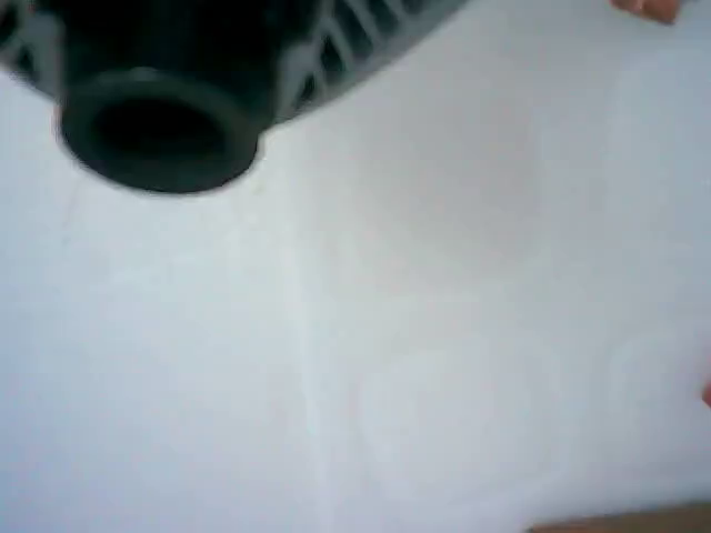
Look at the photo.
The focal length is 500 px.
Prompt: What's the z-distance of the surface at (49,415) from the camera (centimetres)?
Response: Roughly 25.1 centimetres.

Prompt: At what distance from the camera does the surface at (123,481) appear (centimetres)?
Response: Roughly 23.5 centimetres.

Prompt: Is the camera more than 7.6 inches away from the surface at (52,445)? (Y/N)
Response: Y.

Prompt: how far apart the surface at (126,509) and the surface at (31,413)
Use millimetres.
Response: Roughly 72 millimetres.

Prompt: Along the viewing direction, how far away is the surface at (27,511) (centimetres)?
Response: Roughly 23.2 centimetres.

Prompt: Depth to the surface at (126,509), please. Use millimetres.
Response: Roughly 230 millimetres.

